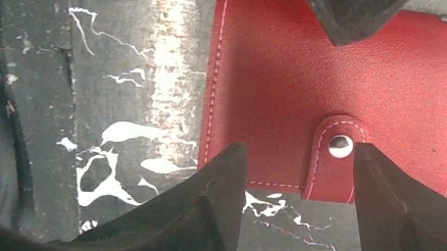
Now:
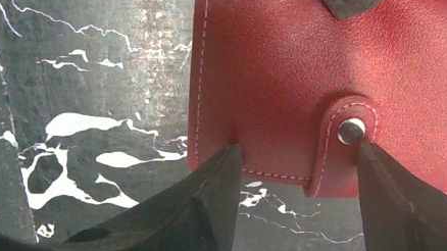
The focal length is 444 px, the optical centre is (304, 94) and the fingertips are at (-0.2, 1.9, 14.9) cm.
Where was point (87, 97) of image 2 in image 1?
[140, 109]
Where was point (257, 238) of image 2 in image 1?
[273, 247]
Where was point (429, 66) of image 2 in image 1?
[410, 90]
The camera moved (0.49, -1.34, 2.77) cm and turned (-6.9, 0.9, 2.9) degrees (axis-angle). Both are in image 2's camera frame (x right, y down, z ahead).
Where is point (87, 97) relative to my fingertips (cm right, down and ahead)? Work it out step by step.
Match in image 1: (140, 109)
Lens distortion: small
Without the rotation = (140, 109) rotated by (6.9, -0.9, -2.9) degrees = (131, 64)
Shift in x = 131 − 87 = 44 px
Pixels from centre = 131 − 304 = -173 px
Depth = (focal length × move right − pixels from centre × move ahead) / shift = (444 × 0.49 − (-173) × 2.77) / 44 = (217.56 − (-479.21)) / 44 = 696.77 / 44 = 15.8 cm
Right of the camera = (x − centre x) × depth / focal length = (87 − 304) × 15.8 / 444 = -7.7 cm
Down from the camera = (y − centre y) × depth / focal length = (97 − 94) × 15.8 / 444 = 0.1 cm
Offset = (right, down, depth) − fingertips = (-7.7, 0.1, 15.8) − (-0.2, 1.9, 14.9) = (-7.5, -1.8, 0.9) cm
Between the fingers? no
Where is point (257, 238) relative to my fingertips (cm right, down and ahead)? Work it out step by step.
Match in image 1: (273, 247)
Lens distortion: small
Without the rotation = (273, 247) rotated by (6.9, -0.9, -2.9) degrees = (273, 191)
Shift in y = 191 − 238 = -47 px
Pixels from centre = 191 − 94 = 97 px
Depth = (focal length × move down − pixels from centre × move ahead) / shift = (444 × (-1.34) − 97 × 2.77) / (-47) = (-594.96 − 268.69) / (-47) = -863.65 / (-47) = 18.4 cm
Right of the camera = (x − centre x) × depth / focal length = (257 − 304) × 18.4 / 444 = -1.9 cm
Down from the camera = (y − centre y) × depth / focal length = (238 − 94) × 18.4 / 444 = 6.0 cm
Offset = (right, down, depth) − fingertips = (-1.9, 6.0, 18.4) − (-0.2, 1.9, 14.9) = (-1.7, 4.1, 3.5) cm
Between the fingers? no
